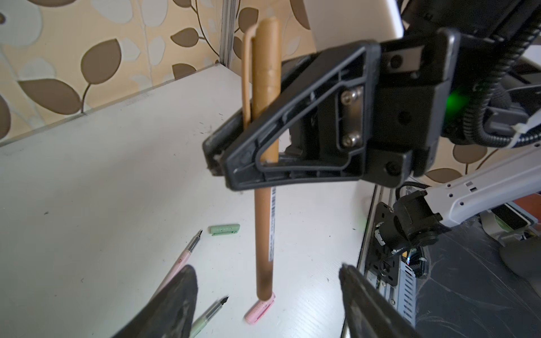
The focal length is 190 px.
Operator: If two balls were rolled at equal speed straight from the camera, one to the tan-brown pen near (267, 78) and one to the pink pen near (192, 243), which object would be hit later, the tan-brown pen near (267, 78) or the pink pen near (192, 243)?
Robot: The pink pen
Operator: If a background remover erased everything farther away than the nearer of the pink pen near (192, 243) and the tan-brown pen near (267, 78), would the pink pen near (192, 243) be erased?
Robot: Yes
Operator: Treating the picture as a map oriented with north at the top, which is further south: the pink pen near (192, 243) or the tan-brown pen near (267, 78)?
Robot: The pink pen
